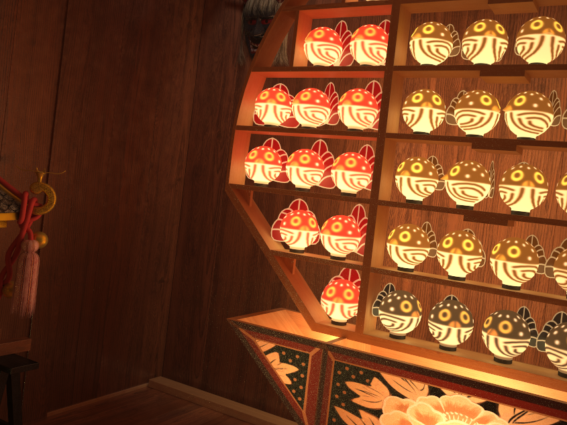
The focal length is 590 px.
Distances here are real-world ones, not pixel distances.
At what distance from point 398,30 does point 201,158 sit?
151 cm

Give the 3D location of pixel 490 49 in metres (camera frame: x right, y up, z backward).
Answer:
(0.62, 0.49, -1.74)

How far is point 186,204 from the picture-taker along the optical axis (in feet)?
10.4

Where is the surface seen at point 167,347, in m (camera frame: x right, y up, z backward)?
(-0.61, -0.72, -3.22)

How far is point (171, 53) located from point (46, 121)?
2.60ft

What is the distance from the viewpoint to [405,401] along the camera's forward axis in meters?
1.71

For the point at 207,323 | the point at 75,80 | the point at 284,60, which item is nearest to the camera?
the point at 75,80

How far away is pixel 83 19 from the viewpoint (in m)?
2.55

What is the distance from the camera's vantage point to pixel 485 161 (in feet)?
7.68

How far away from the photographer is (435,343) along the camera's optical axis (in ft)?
6.21

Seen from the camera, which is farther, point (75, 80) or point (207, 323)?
point (207, 323)

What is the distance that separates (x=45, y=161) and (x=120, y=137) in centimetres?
40

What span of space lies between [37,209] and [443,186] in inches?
49.7

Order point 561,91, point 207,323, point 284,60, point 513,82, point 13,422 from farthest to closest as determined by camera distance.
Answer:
point 207,323, point 284,60, point 561,91, point 13,422, point 513,82

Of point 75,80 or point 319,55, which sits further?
point 75,80

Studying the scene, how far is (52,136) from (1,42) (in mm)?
408

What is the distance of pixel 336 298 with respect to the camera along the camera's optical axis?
197 cm

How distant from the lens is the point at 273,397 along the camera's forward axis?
2849 millimetres

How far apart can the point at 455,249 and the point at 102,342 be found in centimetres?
183

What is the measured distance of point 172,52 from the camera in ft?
9.89

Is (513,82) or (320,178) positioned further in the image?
(320,178)

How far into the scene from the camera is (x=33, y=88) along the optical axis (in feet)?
7.91

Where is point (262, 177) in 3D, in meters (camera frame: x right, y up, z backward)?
(-0.08, 0.13, -2.19)
